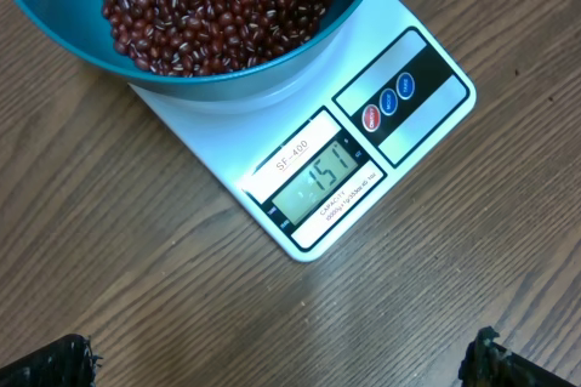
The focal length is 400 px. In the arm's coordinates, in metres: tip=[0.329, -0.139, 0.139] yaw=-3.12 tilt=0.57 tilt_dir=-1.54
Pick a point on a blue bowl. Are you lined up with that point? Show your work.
Blue bowl: at (70, 20)
Going straight down, the gripper lands at: (284, 302)
Offset right in the picture ≈ -0.100 m
Offset up in the picture ≈ 0.135 m
Picture right, in the arm's axes = (cos(yaw), sin(yaw)) = (cos(-3.12), sin(-3.12)) = (-1.000, -0.022)
Picture up, in the arm's axes = (-sin(yaw), cos(yaw)) = (0.022, -1.000)
Move = offset right × picture right + offset up × picture up = -0.100 × (-1.000, -0.022) + 0.135 × (0.022, -1.000) = (0.103, -0.133) m
Target = tip + move = (0.329, -0.139) + (0.103, -0.133) = (0.432, -0.272) m
Length of the move = √(0.103² + (-0.133)²) = 0.168 m
Lined up (within 0.02 m)? 0.168 ≥ 0.02, so no
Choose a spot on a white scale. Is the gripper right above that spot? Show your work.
White scale: at (308, 147)
Going straight down, the gripper lands at: (284, 302)
Offset right in the picture ≈ 0.013 m
Offset up in the picture ≈ 0.090 m
Picture right, in the arm's axes = (cos(yaw), sin(yaw)) = (cos(-3.12), sin(-3.12)) = (-1.000, -0.022)
Picture up, in the arm's axes = (-sin(yaw), cos(yaw)) = (0.022, -1.000)
Move = offset right × picture right + offset up × picture up = 0.013 × (-1.000, -0.022) + 0.090 × (0.022, -1.000) = (-0.011, -0.090) m
Target = tip + move = (0.329, -0.139) + (-0.011, -0.090) = (0.318, -0.229) m
Length of the move = √((-0.011)² + (-0.090)²) = 0.091 m
Lined up (within 0.02 m)? 0.091 ≥ 0.02, so no
